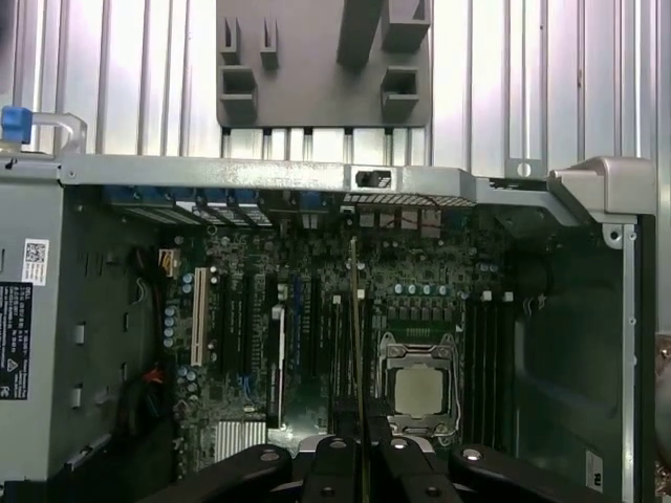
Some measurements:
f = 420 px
Is pixel (348,460) further back in the scene than the socket located at (419,389)? No.
At what distance from the camera does pixel (635,216) appear? 9.6 inches.
Find the depth of pixel (170,196). 10.6 inches.
What depth does the camera see pixel (523,124) at? 16.4 inches.
Based on this photo, what's the distance between pixel (523,124) and the socket located at (419,389)? 11.1 inches.
